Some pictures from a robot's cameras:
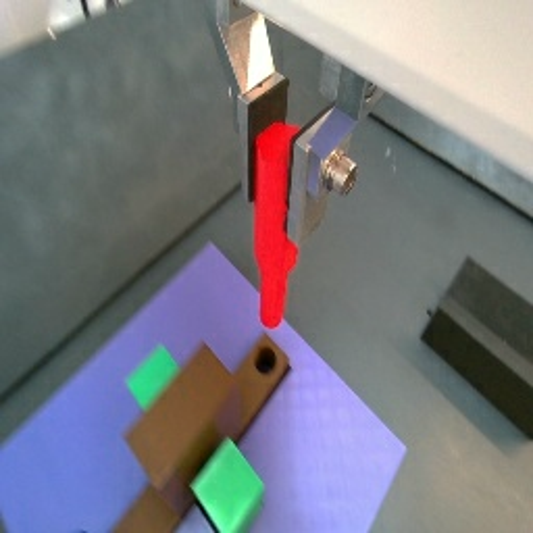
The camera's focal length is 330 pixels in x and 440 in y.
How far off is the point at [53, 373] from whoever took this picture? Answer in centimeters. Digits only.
33.3
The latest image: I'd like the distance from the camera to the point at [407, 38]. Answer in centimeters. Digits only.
6.1
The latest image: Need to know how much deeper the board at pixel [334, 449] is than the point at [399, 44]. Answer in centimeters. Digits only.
19.0
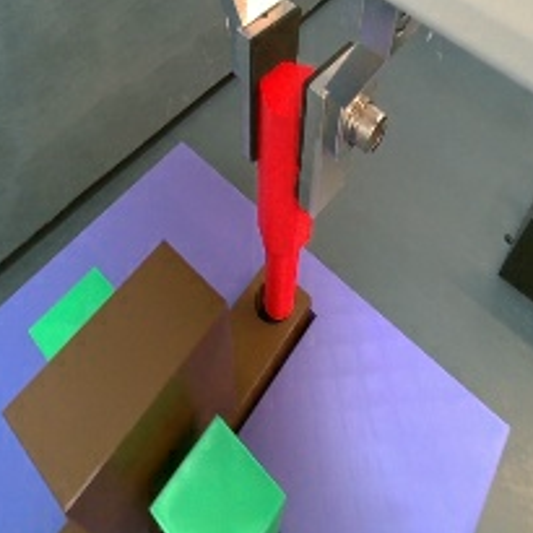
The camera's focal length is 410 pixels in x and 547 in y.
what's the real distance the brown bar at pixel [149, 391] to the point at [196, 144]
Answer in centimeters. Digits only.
26.7
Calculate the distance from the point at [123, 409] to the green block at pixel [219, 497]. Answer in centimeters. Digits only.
3.7
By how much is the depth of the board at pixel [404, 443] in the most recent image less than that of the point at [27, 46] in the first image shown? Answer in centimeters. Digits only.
13.3
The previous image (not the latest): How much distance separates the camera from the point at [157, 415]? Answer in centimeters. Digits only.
18.2
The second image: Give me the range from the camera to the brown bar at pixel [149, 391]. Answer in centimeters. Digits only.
11.5
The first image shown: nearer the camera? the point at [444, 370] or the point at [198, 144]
point at [444, 370]
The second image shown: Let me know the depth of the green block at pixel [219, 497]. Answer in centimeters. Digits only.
12.7
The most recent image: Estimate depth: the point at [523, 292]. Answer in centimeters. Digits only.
29.2
